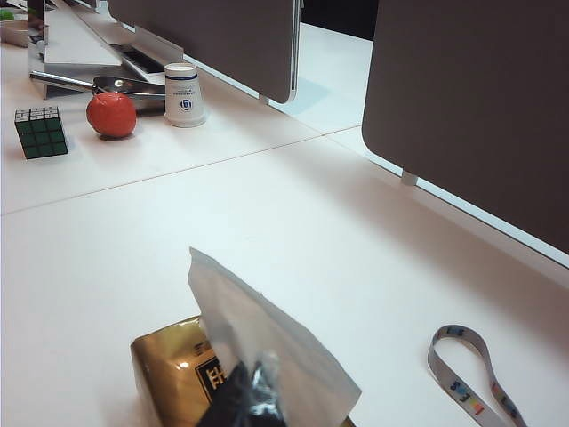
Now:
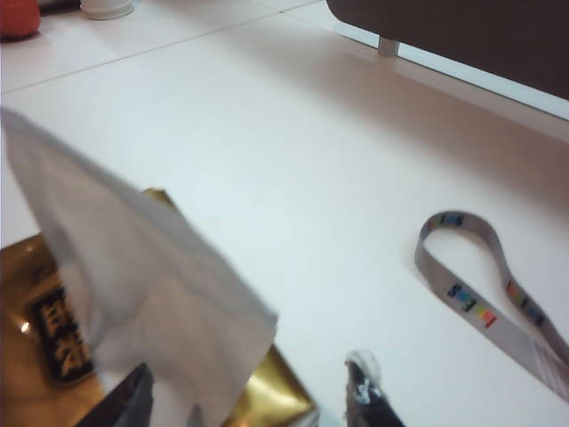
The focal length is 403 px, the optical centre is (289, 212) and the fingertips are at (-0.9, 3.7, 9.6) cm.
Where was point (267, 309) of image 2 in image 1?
[352, 384]
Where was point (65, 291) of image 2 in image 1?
[219, 361]
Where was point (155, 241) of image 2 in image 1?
[285, 338]
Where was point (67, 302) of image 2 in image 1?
[222, 368]
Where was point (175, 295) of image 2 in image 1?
[294, 371]
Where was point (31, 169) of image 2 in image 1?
[208, 286]
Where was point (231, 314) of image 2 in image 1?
[330, 388]
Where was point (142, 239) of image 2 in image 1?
[277, 336]
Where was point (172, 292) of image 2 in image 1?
[293, 371]
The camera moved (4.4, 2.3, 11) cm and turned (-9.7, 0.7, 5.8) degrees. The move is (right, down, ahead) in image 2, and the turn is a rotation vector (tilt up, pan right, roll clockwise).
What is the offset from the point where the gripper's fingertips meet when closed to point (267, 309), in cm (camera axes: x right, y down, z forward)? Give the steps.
Same point in image 1: (352, 384)
Lens distortion: small
Corrected for the turn = (352, 384) rotated by (9.7, -0.7, -5.8) degrees = (357, 302)
Shift in x = 357 - 267 = 90 px
Pixels from centre = 357 - 289 = 68 px
Depth = (focal length · move right - pixels from centre · move ahead) / shift = (403 · 4.4 - 68 · 11) / 90 = (1773.2 - 748) / 90 = 1025.2 / 90 = 11.4 cm
Right of the camera = (x - centre x) · depth / focal length = (267 - 289) · 11.4 / 403 = -0.6 cm
Down from the camera = (y - centre y) · depth / focal length = (309 - 212) · 11.4 / 403 = 2.7 cm
Offset = (right, down, depth) - fingertips = (-0.6, 2.7, 11.4) - (-0.9, 3.7, 9.6) = (0.3, -1.0, 1.8) cm
Between the fingers? no
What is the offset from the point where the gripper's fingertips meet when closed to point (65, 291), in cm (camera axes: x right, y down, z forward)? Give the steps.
Same point in image 1: (219, 361)
Lens distortion: small
Corrected for the turn = (219, 361) rotated by (9.7, -0.7, -5.8) degrees = (229, 294)
Shift in x = 229 - 65 = 164 px
Pixels from centre = 229 - 289 = -60 px
Depth = (focal length · move right - pixels from centre · move ahead) / shift = (403 · 4.4 - (-60) · 11) / 164 = (1773.2 - (-660)) / 164 = 2433.2 / 164 = 14.8 cm
Right of the camera = (x - centre x) · depth / focal length = (65 - 289) · 14.8 / 403 = -8.2 cm
Down from the camera = (y - centre y) · depth / focal length = (291 - 212) · 14.8 / 403 = 2.9 cm
Offset = (right, down, depth) - fingertips = (-8.2, 2.9, 14.8) - (-0.9, 3.7, 9.6) = (-7.3, -0.8, 5.2) cm
Between the fingers? no
